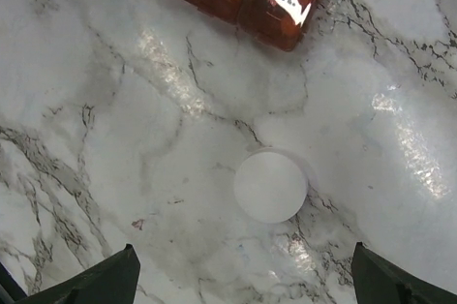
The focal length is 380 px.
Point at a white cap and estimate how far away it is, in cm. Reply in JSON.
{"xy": [270, 182], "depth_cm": 20.0}
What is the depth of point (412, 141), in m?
0.189
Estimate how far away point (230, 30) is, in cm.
18.9
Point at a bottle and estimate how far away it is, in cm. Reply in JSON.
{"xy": [272, 7], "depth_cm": 16.0}
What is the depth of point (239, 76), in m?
0.195
